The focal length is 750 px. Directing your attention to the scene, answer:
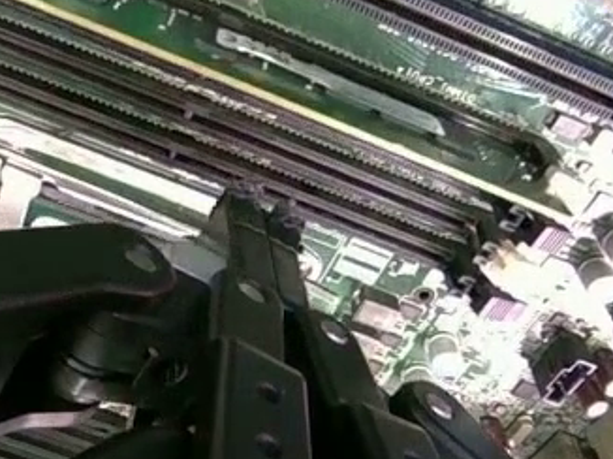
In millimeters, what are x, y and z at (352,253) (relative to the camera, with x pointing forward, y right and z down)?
(189, 11, 6)

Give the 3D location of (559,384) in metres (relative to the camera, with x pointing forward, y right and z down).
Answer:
(0.201, 0.064, 0.040)

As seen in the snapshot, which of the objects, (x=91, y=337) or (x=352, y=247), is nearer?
(x=91, y=337)

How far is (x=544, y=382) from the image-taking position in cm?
20.0

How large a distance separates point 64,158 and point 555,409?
149mm

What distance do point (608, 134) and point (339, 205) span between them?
0.06 metres

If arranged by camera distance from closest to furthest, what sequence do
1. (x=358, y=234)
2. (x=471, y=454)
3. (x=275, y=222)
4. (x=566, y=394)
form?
(x=471, y=454) → (x=275, y=222) → (x=358, y=234) → (x=566, y=394)

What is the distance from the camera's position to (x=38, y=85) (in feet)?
0.53

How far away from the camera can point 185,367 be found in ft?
0.33

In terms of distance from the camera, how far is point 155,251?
0.11 m

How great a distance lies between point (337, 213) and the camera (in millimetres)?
177

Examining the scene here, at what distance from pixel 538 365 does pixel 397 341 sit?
0.04m

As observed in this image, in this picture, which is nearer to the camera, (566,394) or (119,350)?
(119,350)

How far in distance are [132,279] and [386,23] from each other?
0.08 metres

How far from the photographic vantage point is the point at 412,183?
6.94 inches

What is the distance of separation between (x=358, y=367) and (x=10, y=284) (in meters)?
0.06

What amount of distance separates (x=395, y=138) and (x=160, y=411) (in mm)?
68

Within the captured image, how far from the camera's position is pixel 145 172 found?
0.570 feet

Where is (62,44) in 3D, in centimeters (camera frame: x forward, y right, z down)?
(15.7, -5.2, -4.0)

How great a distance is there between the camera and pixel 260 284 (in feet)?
0.40

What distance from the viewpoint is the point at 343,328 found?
12.8 centimetres

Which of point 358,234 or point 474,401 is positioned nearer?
point 358,234

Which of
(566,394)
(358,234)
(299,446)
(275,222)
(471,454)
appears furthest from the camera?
(566,394)
